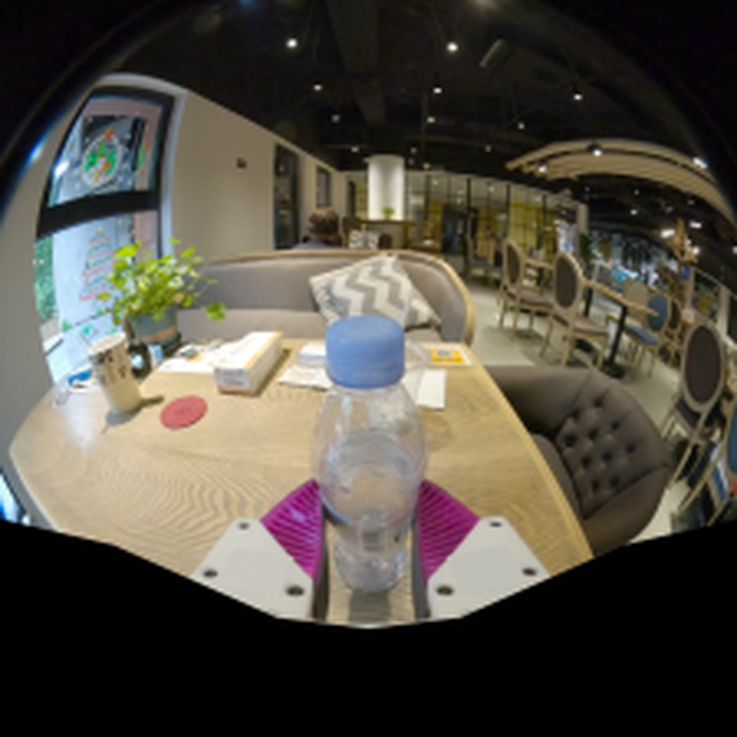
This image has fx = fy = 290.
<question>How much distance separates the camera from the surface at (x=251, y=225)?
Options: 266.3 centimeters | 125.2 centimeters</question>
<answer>266.3 centimeters</answer>
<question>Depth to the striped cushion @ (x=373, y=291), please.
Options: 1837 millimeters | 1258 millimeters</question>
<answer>1258 millimeters</answer>
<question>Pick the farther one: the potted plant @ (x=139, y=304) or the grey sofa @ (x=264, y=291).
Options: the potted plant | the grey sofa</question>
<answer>the grey sofa</answer>
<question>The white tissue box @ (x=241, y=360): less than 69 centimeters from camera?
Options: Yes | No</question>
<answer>Yes</answer>
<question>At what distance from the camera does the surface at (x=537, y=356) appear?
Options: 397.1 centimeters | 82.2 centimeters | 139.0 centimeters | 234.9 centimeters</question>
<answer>234.9 centimeters</answer>
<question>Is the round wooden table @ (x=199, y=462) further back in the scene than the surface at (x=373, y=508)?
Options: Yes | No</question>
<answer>Yes</answer>
